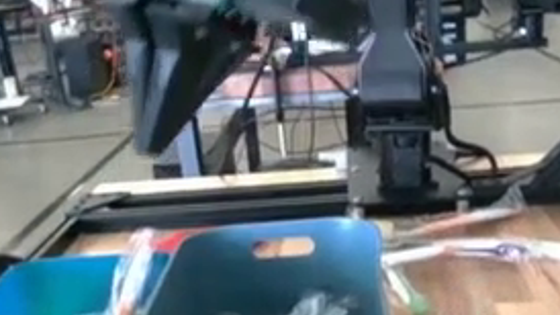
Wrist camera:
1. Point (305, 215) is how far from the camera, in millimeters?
It's roughly 720 millimeters from the lens.
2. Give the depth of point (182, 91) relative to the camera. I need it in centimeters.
Estimated at 33.8 centimeters.
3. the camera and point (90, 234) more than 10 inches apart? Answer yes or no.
Yes
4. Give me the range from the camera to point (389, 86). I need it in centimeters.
Estimated at 64.9 centimeters.
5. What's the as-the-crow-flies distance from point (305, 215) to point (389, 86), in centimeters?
Roughly 16.8 centimeters in a straight line.
